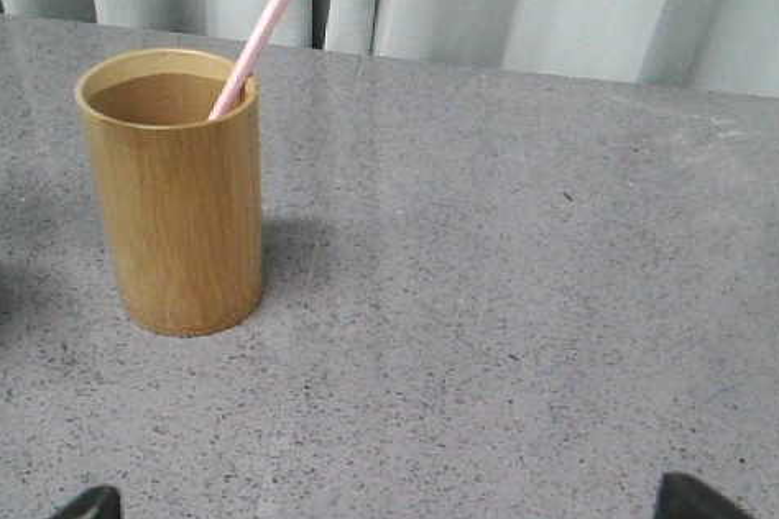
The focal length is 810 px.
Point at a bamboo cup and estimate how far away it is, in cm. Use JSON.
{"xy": [175, 173], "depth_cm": 36.5}
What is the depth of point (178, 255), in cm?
39.7
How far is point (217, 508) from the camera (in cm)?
36.3
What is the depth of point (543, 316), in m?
0.48
